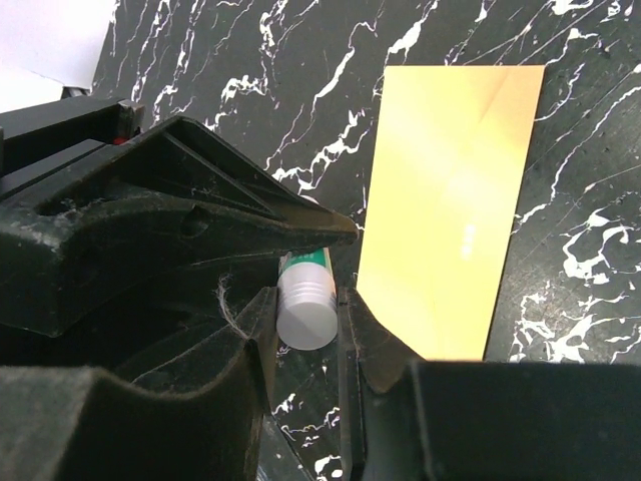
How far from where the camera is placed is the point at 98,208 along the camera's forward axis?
82 mm

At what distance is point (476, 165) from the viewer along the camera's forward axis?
28.3 cm

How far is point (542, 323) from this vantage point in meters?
0.27

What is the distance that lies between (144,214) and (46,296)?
2.6 centimetres

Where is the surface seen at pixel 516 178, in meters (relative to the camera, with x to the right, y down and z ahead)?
(0.123, -0.039, 0.269)

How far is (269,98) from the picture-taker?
39.9cm

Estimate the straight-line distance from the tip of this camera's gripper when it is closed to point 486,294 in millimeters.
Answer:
182

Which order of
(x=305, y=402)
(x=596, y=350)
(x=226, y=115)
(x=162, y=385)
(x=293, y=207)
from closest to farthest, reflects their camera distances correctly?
(x=162, y=385) < (x=293, y=207) < (x=596, y=350) < (x=305, y=402) < (x=226, y=115)

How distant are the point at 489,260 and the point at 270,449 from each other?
0.32 m

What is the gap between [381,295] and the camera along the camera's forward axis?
1.120 feet

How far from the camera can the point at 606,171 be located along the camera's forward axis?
9.47 inches

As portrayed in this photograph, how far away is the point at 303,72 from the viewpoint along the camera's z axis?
37.0 centimetres

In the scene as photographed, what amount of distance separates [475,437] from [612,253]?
264mm

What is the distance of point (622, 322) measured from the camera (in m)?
0.24

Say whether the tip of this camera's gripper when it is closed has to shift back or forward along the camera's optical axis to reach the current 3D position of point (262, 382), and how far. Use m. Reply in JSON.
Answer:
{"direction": "back", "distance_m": 0.039}

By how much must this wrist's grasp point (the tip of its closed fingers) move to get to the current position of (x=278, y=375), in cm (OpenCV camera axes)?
(-3.7, 11.5, 28.3)

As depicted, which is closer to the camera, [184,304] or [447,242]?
[184,304]

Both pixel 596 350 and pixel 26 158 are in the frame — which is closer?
pixel 26 158

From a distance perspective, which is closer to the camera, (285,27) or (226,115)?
(285,27)

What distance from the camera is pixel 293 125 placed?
0.38 meters

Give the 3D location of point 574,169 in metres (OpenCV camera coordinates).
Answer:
(0.149, -0.041, 0.250)

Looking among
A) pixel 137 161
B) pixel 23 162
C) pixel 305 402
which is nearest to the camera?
pixel 23 162

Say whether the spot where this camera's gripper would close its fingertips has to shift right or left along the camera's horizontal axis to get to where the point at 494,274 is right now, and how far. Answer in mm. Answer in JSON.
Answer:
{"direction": "right", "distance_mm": 119}

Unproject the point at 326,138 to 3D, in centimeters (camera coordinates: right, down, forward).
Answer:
(0.5, -8.5, 36.3)

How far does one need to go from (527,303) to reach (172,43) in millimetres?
444

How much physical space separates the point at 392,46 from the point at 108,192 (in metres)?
0.27

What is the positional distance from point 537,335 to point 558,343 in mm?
13
